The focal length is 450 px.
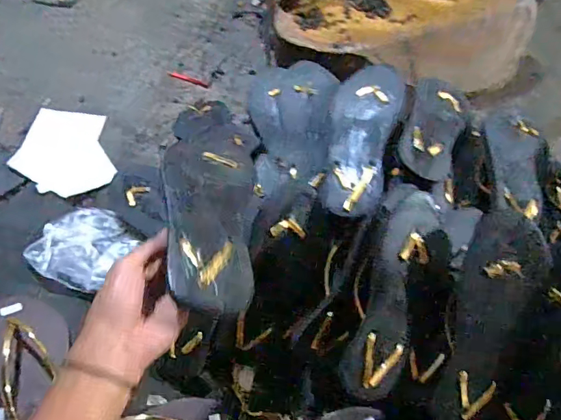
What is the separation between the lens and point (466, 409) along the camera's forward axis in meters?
0.47

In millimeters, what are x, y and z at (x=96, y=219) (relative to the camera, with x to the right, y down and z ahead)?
(-283, 16, 698)

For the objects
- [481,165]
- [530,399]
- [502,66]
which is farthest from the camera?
[502,66]

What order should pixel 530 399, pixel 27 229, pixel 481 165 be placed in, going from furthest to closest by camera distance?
pixel 27 229, pixel 481 165, pixel 530 399

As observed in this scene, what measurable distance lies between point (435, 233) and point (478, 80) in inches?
13.97

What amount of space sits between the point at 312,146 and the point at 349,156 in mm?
60

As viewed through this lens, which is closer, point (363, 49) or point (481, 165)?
point (481, 165)

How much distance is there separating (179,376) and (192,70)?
2.031 feet

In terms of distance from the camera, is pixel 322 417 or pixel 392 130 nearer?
pixel 322 417

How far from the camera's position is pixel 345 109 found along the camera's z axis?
60.2cm

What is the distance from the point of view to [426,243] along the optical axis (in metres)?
0.48

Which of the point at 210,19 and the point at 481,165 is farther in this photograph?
the point at 210,19

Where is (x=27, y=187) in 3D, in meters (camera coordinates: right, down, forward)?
(-0.414, -0.034, 0.749)

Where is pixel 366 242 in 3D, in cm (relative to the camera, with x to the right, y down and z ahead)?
(10.1, 3.8, 51.4)

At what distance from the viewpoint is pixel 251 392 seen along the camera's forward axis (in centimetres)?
53.6

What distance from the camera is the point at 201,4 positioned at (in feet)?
3.41

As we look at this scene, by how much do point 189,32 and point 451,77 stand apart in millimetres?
557

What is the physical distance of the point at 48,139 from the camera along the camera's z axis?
32.07 inches

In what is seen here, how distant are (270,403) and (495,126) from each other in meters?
0.47

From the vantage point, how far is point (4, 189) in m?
0.75

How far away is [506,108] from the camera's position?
2.110 feet

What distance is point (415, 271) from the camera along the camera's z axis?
1.567 feet

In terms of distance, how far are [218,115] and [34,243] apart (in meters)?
0.34
